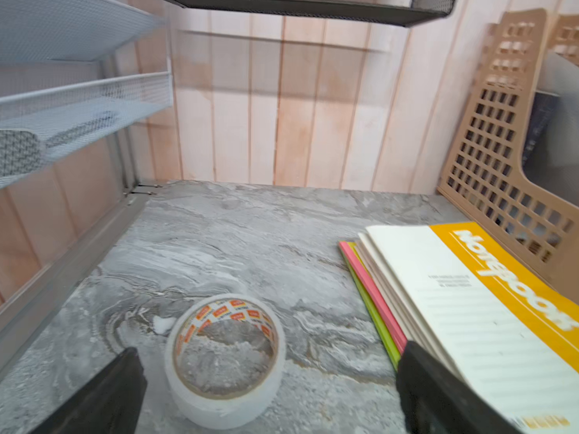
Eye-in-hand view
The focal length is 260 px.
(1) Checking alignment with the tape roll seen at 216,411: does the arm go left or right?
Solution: Left.
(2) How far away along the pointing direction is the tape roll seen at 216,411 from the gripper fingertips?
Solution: 0.030 m.
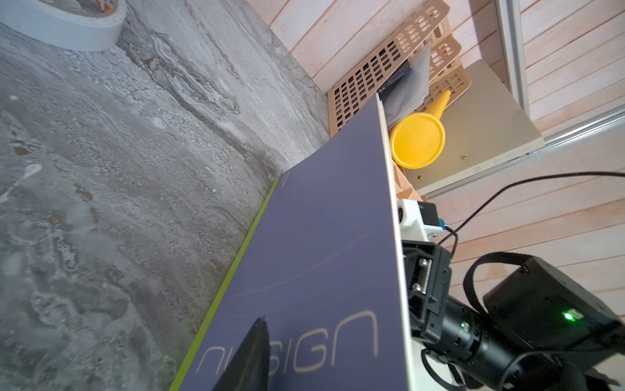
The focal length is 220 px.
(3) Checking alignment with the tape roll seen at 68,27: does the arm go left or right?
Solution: Left.
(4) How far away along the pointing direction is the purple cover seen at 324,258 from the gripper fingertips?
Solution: 0.025 m.
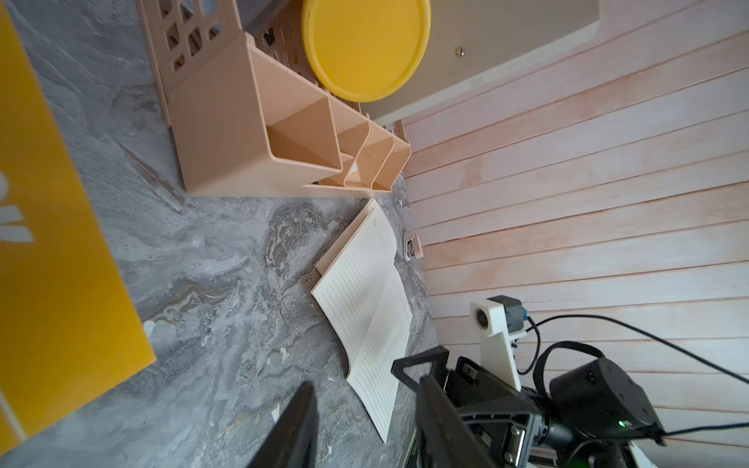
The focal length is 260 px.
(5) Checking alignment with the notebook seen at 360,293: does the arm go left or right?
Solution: Left.
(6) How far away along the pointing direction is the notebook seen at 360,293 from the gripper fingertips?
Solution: 0.247 m.
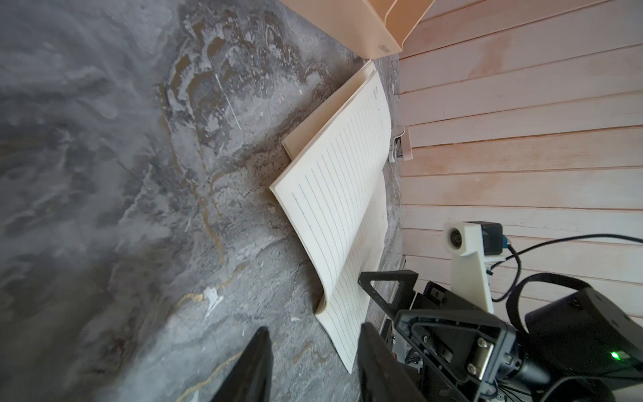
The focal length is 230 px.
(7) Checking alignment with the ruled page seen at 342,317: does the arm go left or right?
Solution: Right.
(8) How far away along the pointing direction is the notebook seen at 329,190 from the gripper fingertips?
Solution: 0.091 m.
